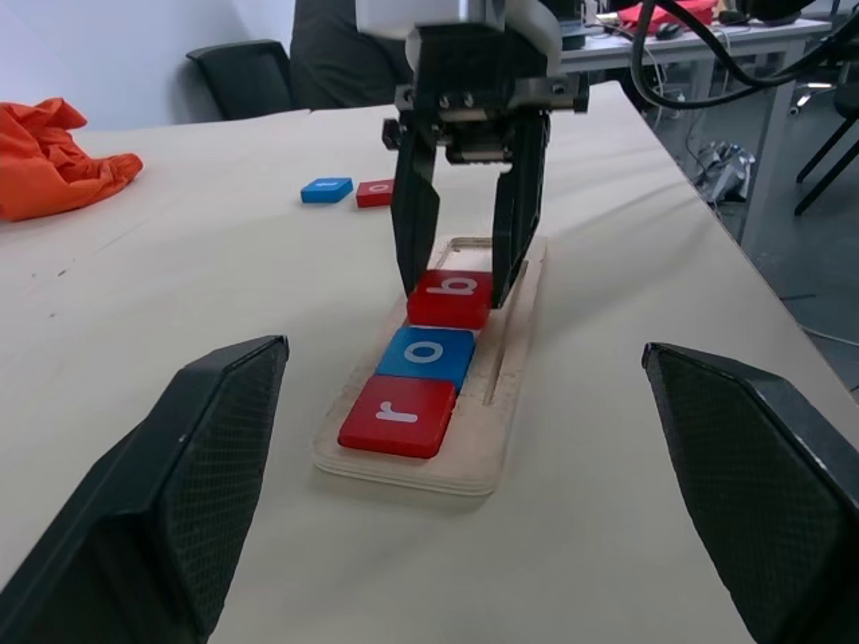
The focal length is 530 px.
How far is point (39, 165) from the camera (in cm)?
40.1
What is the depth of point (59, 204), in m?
0.423
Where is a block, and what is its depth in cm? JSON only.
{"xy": [448, 298], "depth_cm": 21.4}
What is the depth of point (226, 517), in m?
0.072
